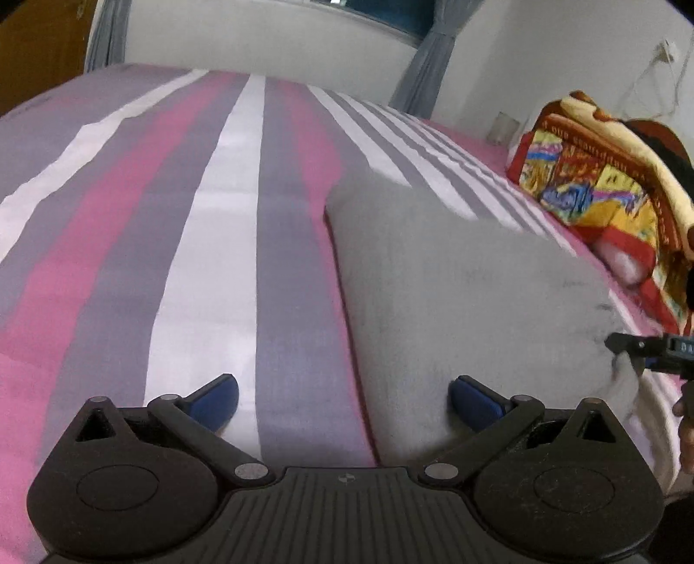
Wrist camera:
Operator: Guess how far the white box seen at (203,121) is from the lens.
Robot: This image doesn't seem to have a white box in it.
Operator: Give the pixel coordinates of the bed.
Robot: (217,217)
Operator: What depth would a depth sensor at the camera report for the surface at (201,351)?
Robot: Approximately 0.149 m.
